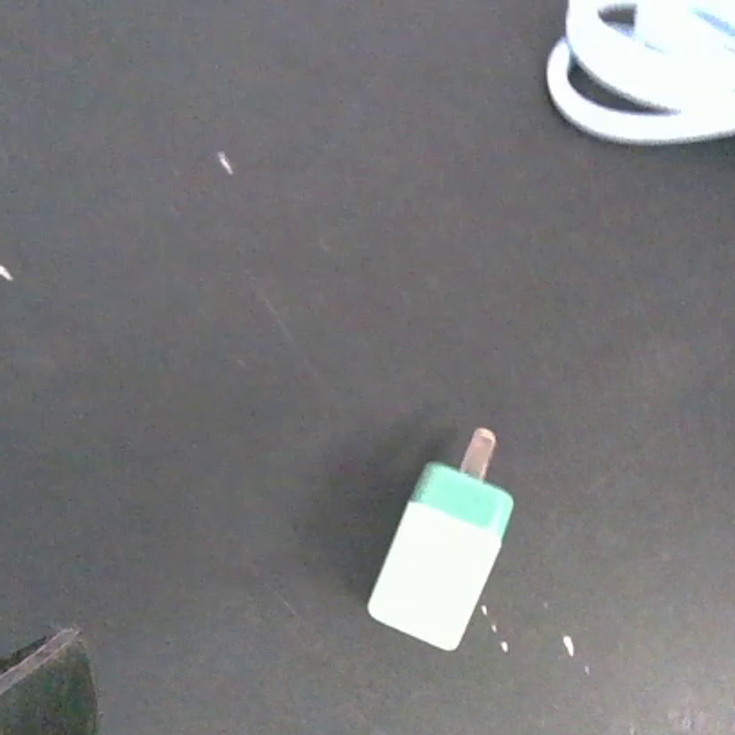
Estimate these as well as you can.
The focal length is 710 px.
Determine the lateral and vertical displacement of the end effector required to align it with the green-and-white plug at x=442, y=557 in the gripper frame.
right 0.5 centimeters, then down 3.8 centimeters
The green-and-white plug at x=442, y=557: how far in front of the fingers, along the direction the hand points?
8.3 centimeters
